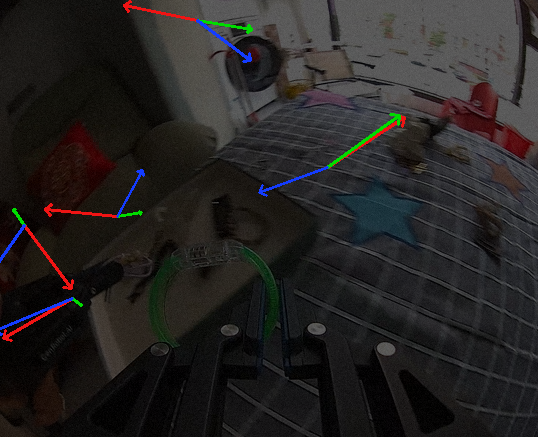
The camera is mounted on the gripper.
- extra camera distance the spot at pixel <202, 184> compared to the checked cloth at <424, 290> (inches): 6.4
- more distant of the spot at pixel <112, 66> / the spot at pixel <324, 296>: spot at pixel <112, 66>
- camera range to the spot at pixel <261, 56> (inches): 58.3
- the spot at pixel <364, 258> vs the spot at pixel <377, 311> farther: spot at pixel <364, 258>
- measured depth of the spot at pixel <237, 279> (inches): 9.5
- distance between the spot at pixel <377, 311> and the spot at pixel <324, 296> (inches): 2.2
